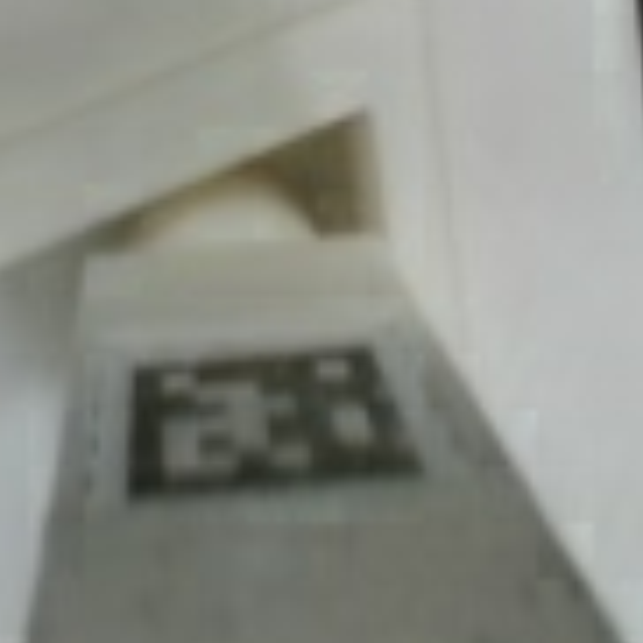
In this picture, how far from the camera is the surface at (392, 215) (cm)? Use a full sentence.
From the viewpoint of this photo, the surface at (392, 215) is 11.4 centimeters away.
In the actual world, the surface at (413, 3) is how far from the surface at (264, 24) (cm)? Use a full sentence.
Measured in 3D, the distance from the surface at (413, 3) to the surface at (264, 24) is 1.5 centimeters.
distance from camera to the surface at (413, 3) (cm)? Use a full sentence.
The z-distance from the camera to the surface at (413, 3) is 11.1 centimeters.
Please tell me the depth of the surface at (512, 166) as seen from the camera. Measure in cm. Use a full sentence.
From where the picture was taken, the surface at (512, 166) is about 11.4 centimeters away.
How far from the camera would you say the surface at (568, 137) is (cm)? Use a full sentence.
The z-distance from the camera to the surface at (568, 137) is 11.3 centimeters.
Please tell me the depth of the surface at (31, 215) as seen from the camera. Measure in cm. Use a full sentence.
Looking through the camera, the surface at (31, 215) is about 11.3 centimeters away.
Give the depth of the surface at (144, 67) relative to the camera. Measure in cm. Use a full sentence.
Relative to the camera, the surface at (144, 67) sits at a depth of 11.1 centimeters.
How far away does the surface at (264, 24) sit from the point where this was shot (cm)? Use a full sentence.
The camera is separated from the surface at (264, 24) by 11.1 centimeters.
